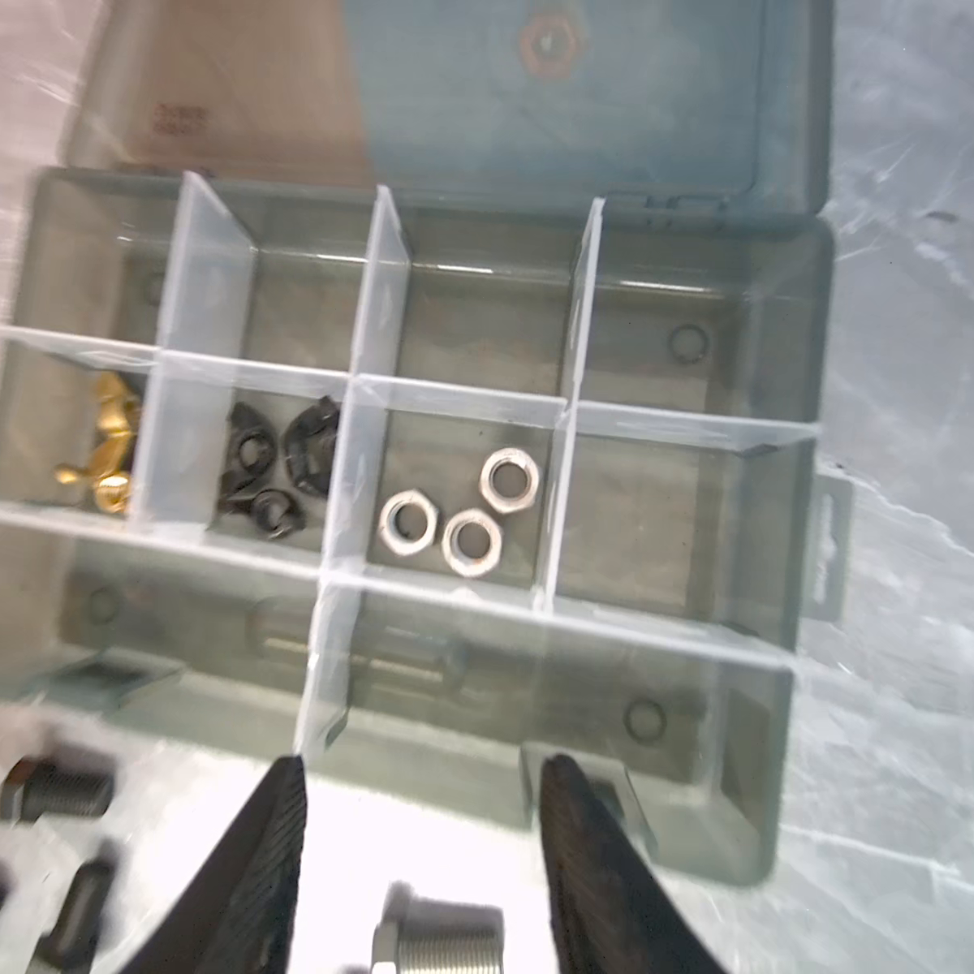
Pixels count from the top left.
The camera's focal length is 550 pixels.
Input: From the viewpoint of someone facing the lens, which side is the silver nut at pixel (506, 458) on when compared to the black bolt at pixel (41, 789), right or left?
A: left B: right
Output: A
Input: Suppose someone at the camera is told the silver nut at pixel (506, 458) is leftward of the black bolt at pixel (41, 789). Were they told the truth?
A: no B: yes
Output: A
